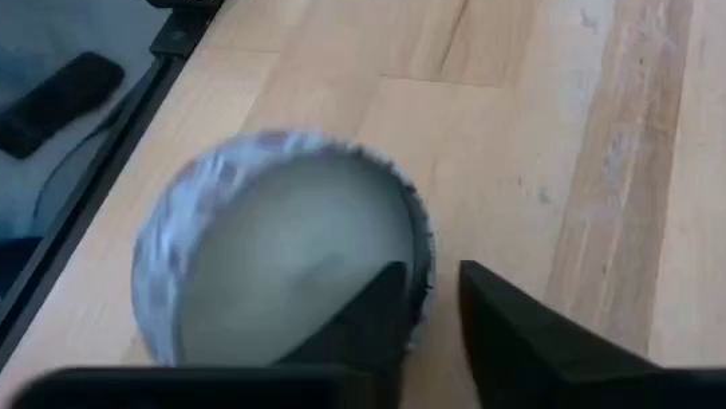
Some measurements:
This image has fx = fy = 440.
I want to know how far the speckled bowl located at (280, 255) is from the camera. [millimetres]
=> 116mm
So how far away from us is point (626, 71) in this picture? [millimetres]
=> 137mm
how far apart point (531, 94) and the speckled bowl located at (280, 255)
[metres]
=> 0.099m
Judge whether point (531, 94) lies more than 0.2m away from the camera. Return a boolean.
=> false
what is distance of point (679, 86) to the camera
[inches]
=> 5.1in
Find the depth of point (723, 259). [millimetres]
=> 108mm
